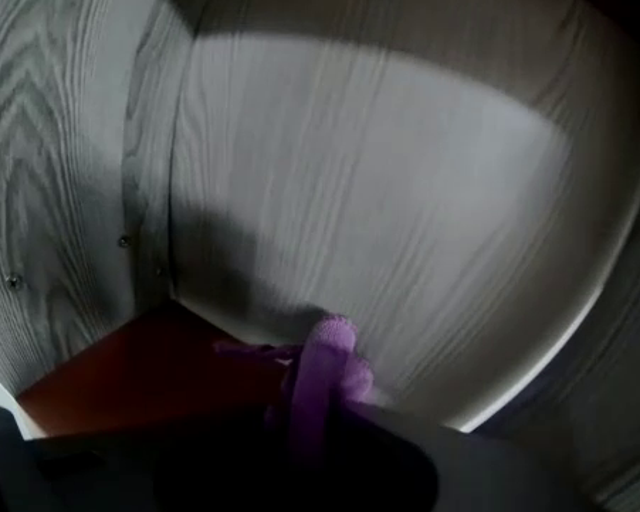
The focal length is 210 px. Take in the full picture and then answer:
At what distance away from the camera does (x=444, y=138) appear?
0.075 meters

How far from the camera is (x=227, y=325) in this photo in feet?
0.480

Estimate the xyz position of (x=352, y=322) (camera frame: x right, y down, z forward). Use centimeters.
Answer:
(1.8, 3.6, 11.3)

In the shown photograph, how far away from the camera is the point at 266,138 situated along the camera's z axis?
3.81 inches

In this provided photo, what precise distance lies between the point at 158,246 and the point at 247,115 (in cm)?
10.1

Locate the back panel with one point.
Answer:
(415, 197)

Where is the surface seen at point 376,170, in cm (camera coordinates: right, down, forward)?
(2.4, -3.6, 8.8)

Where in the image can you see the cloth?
(325, 370)

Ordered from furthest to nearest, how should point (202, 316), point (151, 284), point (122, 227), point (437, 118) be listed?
point (202, 316), point (151, 284), point (122, 227), point (437, 118)

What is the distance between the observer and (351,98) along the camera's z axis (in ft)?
0.267

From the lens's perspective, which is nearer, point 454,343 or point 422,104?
point 422,104

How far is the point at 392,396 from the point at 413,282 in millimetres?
82

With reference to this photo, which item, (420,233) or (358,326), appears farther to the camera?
(358,326)

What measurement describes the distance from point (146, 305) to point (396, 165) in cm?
17.9

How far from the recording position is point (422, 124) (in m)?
0.077

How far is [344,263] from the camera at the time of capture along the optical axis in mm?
105

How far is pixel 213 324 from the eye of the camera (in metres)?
0.151

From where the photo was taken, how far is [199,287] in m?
0.143

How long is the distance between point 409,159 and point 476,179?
28 millimetres
